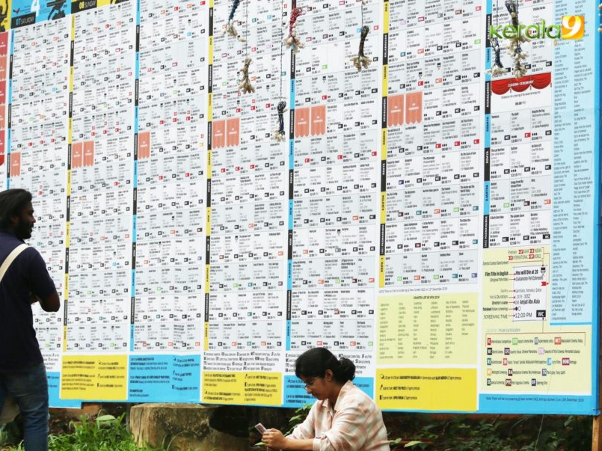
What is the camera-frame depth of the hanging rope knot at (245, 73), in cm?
1529.7
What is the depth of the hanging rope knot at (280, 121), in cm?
1482.8
